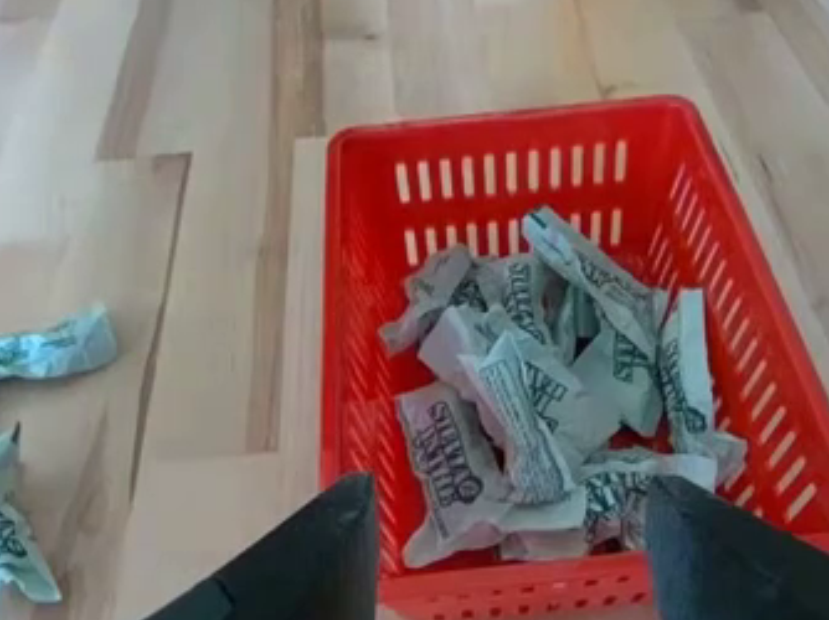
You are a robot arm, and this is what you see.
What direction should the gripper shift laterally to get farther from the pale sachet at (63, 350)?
right
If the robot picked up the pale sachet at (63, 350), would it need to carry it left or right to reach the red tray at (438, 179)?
right
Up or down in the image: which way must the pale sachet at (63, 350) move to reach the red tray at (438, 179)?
up
